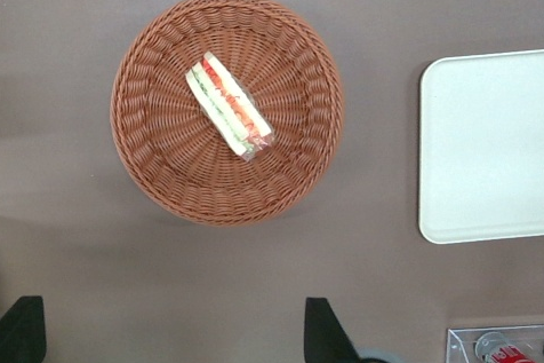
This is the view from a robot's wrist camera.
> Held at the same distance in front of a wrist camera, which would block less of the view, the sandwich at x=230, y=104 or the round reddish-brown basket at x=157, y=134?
the sandwich
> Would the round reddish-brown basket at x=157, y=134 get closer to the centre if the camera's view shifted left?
yes
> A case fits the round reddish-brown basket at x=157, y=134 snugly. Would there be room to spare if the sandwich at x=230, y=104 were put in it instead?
yes
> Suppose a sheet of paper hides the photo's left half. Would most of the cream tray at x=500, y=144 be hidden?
no
